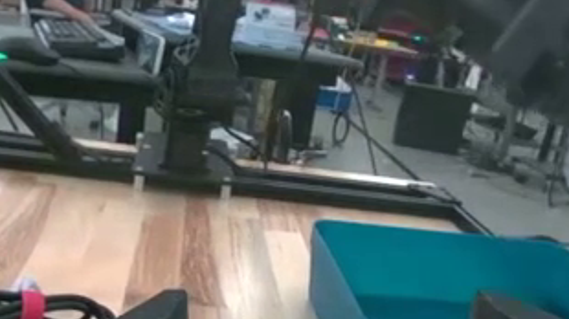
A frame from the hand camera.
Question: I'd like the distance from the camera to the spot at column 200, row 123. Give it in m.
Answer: about 0.736 meters

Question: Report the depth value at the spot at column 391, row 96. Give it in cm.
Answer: about 408.8 centimeters

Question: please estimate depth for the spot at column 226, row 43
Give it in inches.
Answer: about 27.1 inches

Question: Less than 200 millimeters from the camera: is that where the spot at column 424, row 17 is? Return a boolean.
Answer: false

